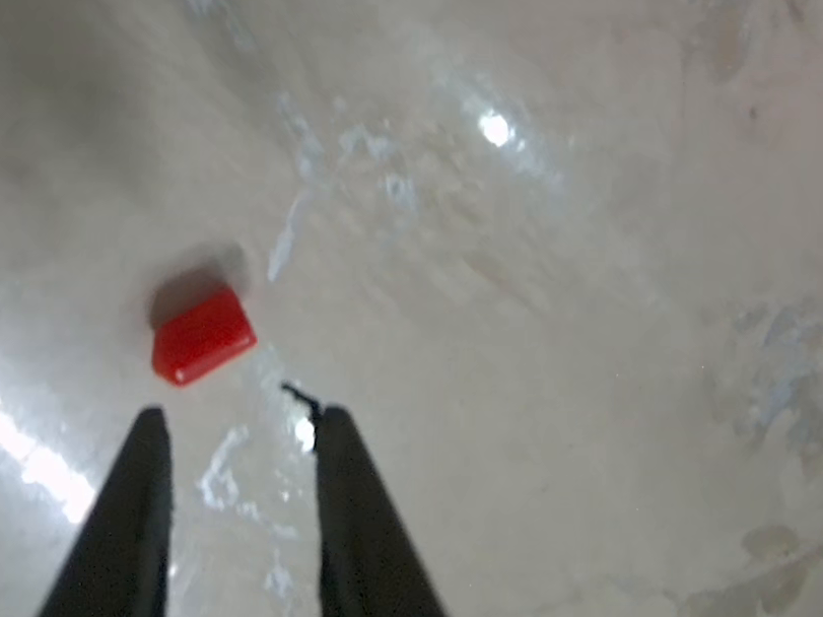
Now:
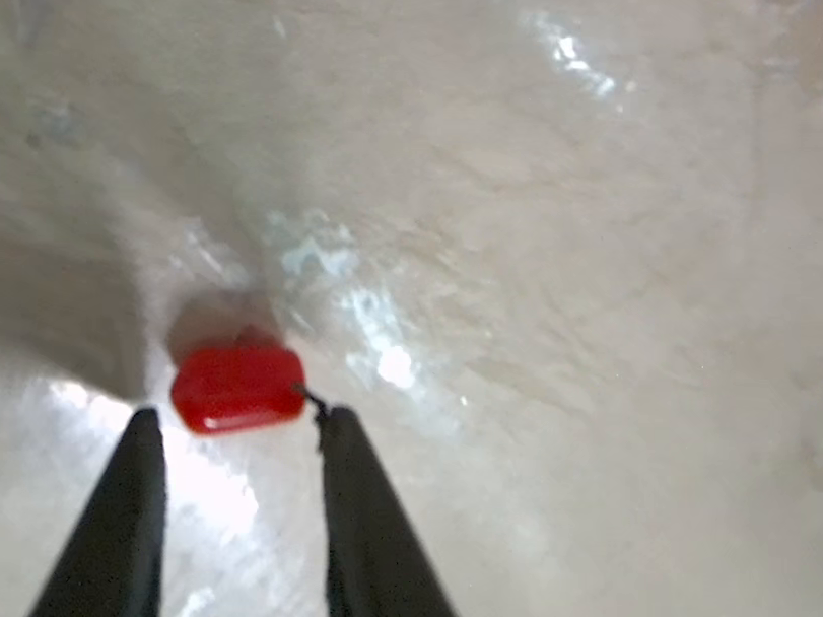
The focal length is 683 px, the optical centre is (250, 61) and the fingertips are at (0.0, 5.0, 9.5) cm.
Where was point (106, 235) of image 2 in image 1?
[219, 95]
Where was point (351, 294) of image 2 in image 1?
[385, 177]
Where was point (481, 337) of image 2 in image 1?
[475, 233]
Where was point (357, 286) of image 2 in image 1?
[390, 171]
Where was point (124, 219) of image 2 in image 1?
[233, 84]
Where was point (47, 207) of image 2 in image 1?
[182, 66]
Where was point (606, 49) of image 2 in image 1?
[582, 11]
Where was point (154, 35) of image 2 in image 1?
out of view
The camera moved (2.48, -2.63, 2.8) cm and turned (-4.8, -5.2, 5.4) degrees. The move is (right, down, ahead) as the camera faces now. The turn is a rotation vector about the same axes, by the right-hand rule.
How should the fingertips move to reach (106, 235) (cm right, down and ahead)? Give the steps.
In image 1: (219, 95)
Lens distortion: small
With the camera's turn undone = (219, 95) rotated by (4.8, 5.2, -5.4) degrees = (282, 38)
Disparity in y = 38 − 235 = -197 px
Pixels from centre = 38 − 61 = -23 px
Depth = (focal length × move down − pixels from centre × move ahead) / disparity = (683 × (-2.63) − (-23) × 2.8) / (-197) = (-1796.29 − (-64.4)) / (-197) = -1731.89 / (-197) = 8.8 cm
Right of the camera ≈ -1.9 cm
Down from the camera ≈ 2.1 cm
Offset = (right, down, depth) − fingertips = (-1.9, 2.1, 8.8) − (0.0, 5.0, 9.5) = (-1.9, -2.9, -0.7) cm
Would closing now pinch that exact spot? no
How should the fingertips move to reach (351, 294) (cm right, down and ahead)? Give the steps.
In image 1: (385, 177)
Lens distortion: small
With the camera's turn undone = (385, 177) rotated by (4.8, 5.2, -5.4) degrees = (457, 105)
Disparity in y = 105 − 294 = -189 px
Pixels from centre = 105 − 61 = 44 px
Depth = (focal length × move down − pixels from centre × move ahead) / disparity = (683 × (-2.63) − 44 × 2.8) / (-189) = (-1796.29 − 123.2) / (-189) = -1919.49 / (-189) = 10.2 cm
Right of the camera ≈ 1.5 cm
Down from the camera ≈ 3.3 cm
Offset = (right, down, depth) − fingertips = (1.5, 3.3, 10.2) − (0.0, 5.0, 9.5) = (1.5, -1.7, 0.7) cm
Would closing now pinch that exact spot? maybe
